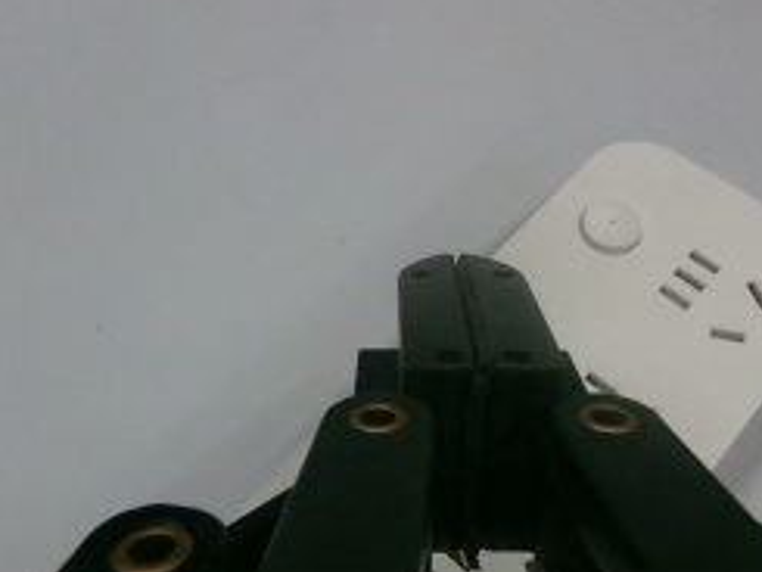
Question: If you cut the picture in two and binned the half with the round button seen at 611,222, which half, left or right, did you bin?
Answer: right

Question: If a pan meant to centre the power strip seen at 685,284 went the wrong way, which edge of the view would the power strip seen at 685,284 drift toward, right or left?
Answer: right

